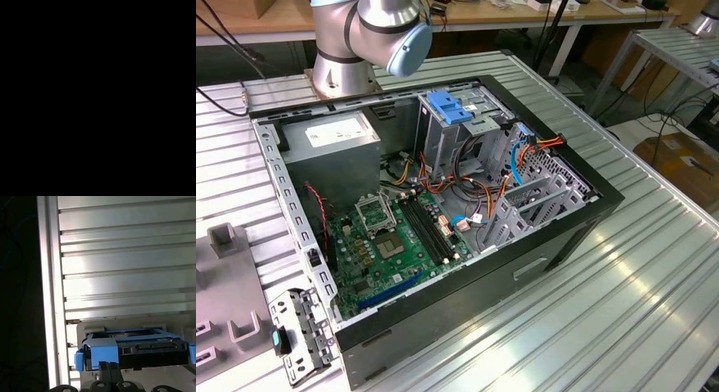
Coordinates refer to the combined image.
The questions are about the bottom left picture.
closest to lens, the surface at 12,231 or the ribbed aluminium table at 137,244 = ribbed aluminium table at 137,244
depth of the surface at 173,244 (millimetres) = 360
the surface at 191,244 z distance from camera (millimetres) = 359
range delta the surface at 16,225 minus the surface at 176,205 (millimetres) = 840
the surface at 53,225 depth from viewpoint (millimetres) = 363
the surface at 125,329 distance from lens (millimetres) = 341
